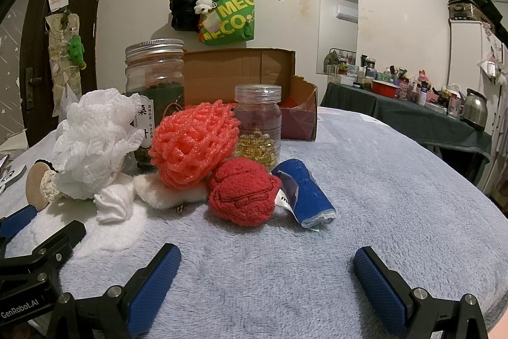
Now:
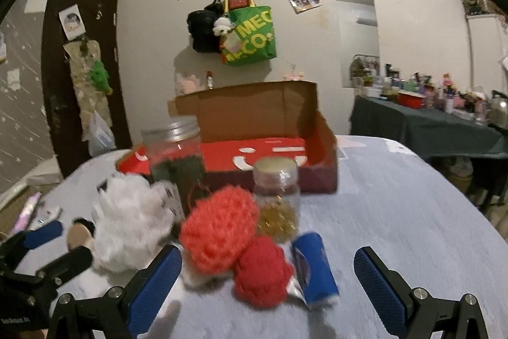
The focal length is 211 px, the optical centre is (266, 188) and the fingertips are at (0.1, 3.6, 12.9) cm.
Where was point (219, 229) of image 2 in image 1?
[197, 125]
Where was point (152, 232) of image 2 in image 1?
[118, 144]
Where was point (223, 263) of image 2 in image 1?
[198, 165]
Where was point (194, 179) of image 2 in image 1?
[172, 101]
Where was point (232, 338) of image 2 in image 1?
[206, 268]
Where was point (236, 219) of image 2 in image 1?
[216, 126]
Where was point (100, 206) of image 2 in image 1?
[67, 120]
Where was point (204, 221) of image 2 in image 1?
[182, 119]
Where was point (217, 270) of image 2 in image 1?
[189, 178]
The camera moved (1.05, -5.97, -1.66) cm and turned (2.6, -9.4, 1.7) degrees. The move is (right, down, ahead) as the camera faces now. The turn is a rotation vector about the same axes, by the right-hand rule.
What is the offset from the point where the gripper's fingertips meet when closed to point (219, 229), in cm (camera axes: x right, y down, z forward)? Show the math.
In image 1: (197, 125)
Lens distortion: small
Without the rotation = (197, 125) rotated by (-2.6, 9.4, -1.7) degrees = (233, 139)
Parallax in y = 139 - 229 = -90 px
Pixels from centre = 139 - 188 = -49 px
Depth = (focal length × move down - pixels from centre × move ahead) / parallax = (211 × (-5.97) - (-49) × (-1.66)) / (-90) = (-1259.67 - 81.34) / (-90) = -1341.01 / (-90) = 14.9 cm
Right of the camera ≈ -3.5 cm
Down from the camera ≈ 3.0 cm
From the fingertips = (right, down, depth) - fingertips = (-3.5, 3.0, 14.9) - (0.1, 3.6, 12.9) = (-3.6, -0.6, 2.0) cm
Between the fingers? no
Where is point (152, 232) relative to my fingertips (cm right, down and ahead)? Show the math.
In image 1: (118, 144)
Lens distortion: too large to triangulate
Depth by eye ≈ 15.4 cm
Right of the camera ≈ -9.5 cm
Down from the camera ≈ 3.7 cm
From the fingertips = (right, down, depth) - fingertips = (-9.5, 3.7, 15.4) - (0.1, 3.6, 12.9) = (-9.6, 0.1, 2.5) cm
Between the fingers? no
